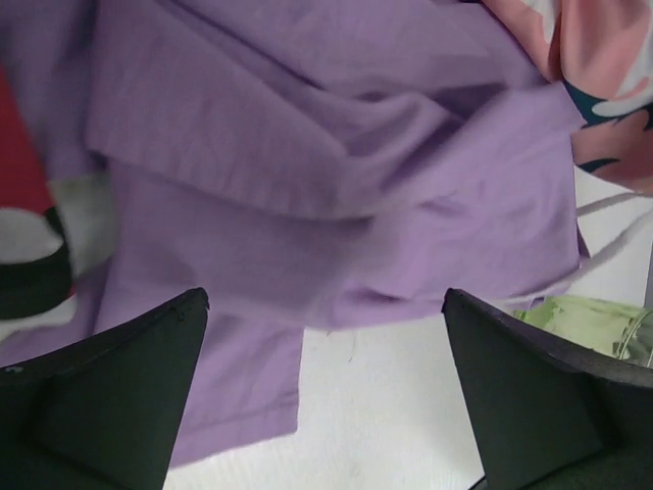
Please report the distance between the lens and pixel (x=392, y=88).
The depth is 21.2 cm.
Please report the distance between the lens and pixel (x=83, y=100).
The depth is 15.8 cm.
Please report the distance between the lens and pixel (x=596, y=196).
The depth is 42.5 cm.
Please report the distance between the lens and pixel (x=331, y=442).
The depth is 27.3 cm.
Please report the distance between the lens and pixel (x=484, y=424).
The depth is 11.5 cm.
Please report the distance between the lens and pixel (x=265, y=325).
The depth is 22.5 cm.
